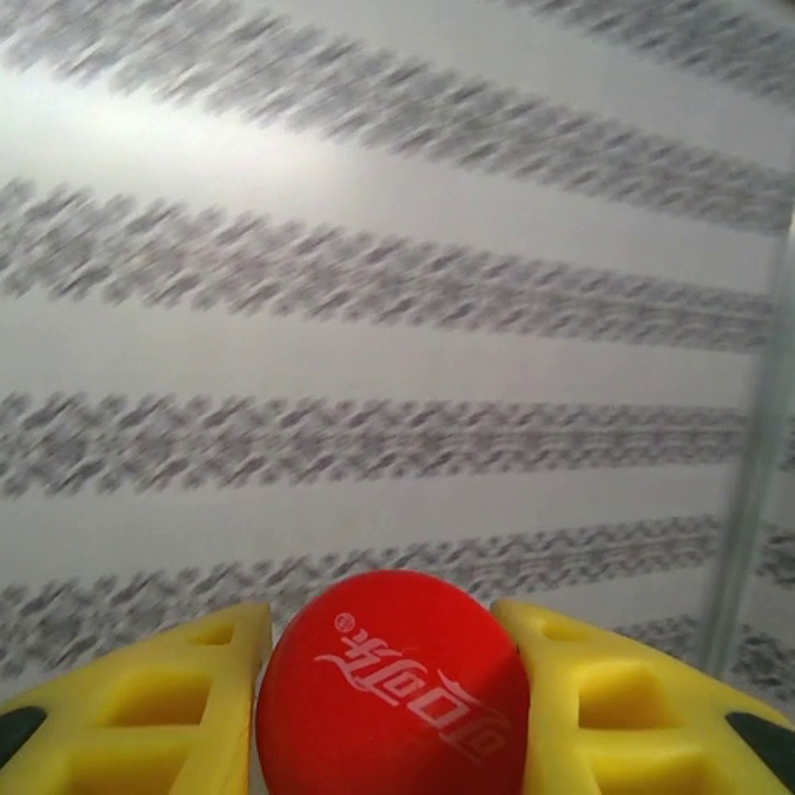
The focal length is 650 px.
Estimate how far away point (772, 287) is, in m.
0.762
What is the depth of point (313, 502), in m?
0.542
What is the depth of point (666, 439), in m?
0.734
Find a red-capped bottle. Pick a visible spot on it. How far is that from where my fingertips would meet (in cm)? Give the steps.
Where the fingertips would meet: at (382, 640), depth ≈ 9.4 cm
Red-capped bottle: at (391, 686), depth ≈ 7.1 cm
Ahead = object depth - fingertip depth = 7.1 - 9.4 = -2.3 cm
Right of the fingertips ≈ 0.1 cm
Down from the fingertips ≈ -0.3 cm
Straight-line distance = √(ahead² + right² + down²) = √((-2.3)² + 0.1² + (-0.3)²) = 2.3 cm
